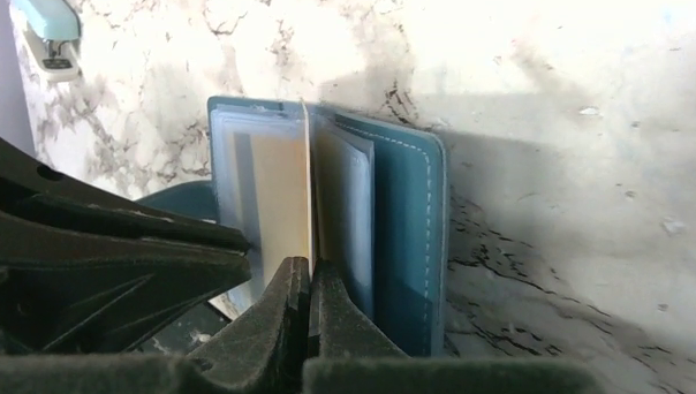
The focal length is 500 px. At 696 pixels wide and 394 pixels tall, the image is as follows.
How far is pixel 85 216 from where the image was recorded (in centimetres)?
18.3

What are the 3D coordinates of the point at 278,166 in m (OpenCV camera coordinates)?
(-0.026, -0.011, 0.187)

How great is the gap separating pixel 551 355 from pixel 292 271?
6.9cm

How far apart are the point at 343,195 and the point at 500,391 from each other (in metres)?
0.11

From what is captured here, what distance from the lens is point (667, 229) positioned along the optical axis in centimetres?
10.1

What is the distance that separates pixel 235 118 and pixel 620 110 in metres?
0.14

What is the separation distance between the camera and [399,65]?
0.476ft

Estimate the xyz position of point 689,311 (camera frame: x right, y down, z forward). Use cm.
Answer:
(6.8, 2.3, 10.1)

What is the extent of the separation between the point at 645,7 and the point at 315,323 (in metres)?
0.09

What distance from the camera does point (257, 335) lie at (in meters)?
0.09

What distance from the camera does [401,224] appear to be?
125 mm

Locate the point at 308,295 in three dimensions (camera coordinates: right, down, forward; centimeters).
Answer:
(-0.9, 2.2, 11.2)

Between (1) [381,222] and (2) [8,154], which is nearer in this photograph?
(1) [381,222]

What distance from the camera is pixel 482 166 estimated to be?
13.1 cm

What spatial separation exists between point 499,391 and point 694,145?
8.7 centimetres

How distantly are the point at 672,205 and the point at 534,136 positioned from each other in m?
0.03

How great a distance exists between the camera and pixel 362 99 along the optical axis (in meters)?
0.16

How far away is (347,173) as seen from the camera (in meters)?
0.14

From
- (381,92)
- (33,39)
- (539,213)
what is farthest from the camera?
(33,39)

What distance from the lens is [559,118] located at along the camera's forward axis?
11.3 cm

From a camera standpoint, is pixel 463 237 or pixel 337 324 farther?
pixel 463 237

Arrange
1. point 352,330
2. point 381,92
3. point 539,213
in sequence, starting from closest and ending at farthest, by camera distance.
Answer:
point 352,330, point 539,213, point 381,92

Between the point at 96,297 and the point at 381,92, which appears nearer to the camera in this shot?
the point at 381,92
